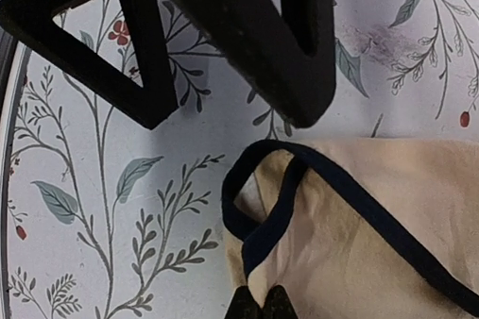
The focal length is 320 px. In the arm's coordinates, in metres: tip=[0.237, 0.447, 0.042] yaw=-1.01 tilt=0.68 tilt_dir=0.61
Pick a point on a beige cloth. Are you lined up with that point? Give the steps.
Beige cloth: at (476, 202)
Spot straight below the gripper: (264, 278)
Offset right in the image ≈ 0.094 m
Offset up in the image ≈ 0.025 m
Image right, in the arm's axes = (cos(yaw), sin(yaw)) = (cos(-1.01), sin(-1.01)) = (0.532, -0.847)
Image up, in the arm's axes = (-sin(yaw), cos(yaw)) = (0.847, 0.532)
Move = offset right × image right + offset up × image up = 0.094 × (0.532, -0.847) + 0.025 × (0.847, 0.532) = (0.071, -0.066) m
Target = tip + move = (0.237, 0.447) + (0.071, -0.066) = (0.308, 0.381) m
Distance to move = √(0.071² + (-0.066)²) = 0.097 m
Lined up (within 0.02 m)? 0.097 ≥ 0.02, so no
